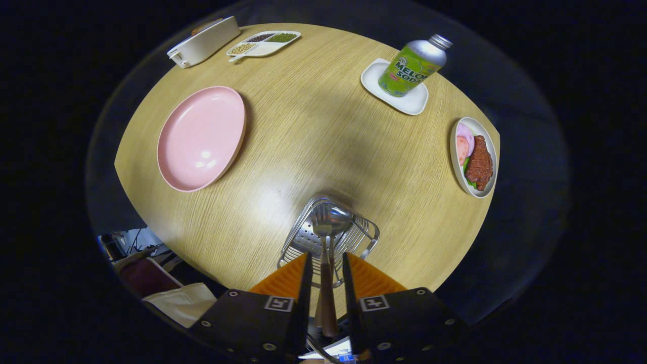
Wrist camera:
> the camera and the pink plate located at (201, 137) more than 45 centimetres apart?
no
> Please compare the point at (222, 169) and the white square dish located at (415, 101) and say which is nearer to the camera.
the point at (222, 169)
> From where the camera stands, is the point at (405, 124) or the point at (223, 129) closer?
the point at (223, 129)
> How long would a straight line from the white square dish located at (415, 101) to the pink plate located at (201, 137) be?
40.7 centimetres
> Find the distance between the point at (405, 124) and the point at (326, 88).
15.6 centimetres
